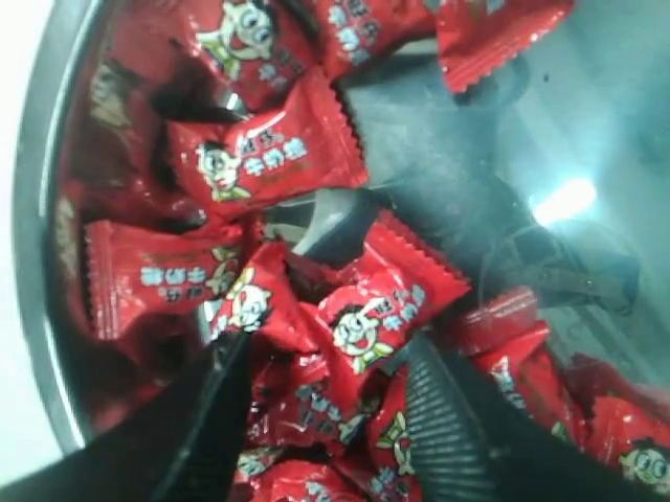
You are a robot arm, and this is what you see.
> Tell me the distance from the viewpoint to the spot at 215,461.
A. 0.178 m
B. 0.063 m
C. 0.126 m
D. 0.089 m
D
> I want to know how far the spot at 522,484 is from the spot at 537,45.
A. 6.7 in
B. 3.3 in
B
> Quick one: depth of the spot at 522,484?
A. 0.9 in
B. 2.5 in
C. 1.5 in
B
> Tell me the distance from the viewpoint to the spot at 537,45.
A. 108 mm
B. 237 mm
A
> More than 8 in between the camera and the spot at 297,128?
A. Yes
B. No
B
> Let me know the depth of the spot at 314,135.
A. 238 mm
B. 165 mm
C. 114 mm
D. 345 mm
C
